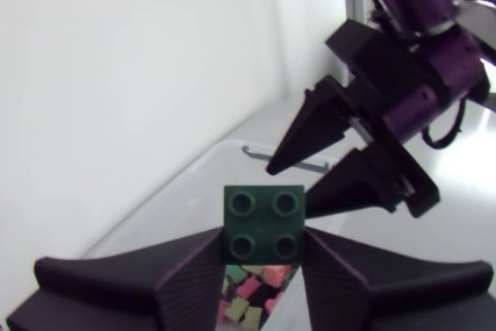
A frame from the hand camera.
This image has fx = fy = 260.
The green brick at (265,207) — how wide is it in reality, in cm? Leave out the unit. 3.0
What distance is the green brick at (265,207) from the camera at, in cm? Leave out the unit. 9.8
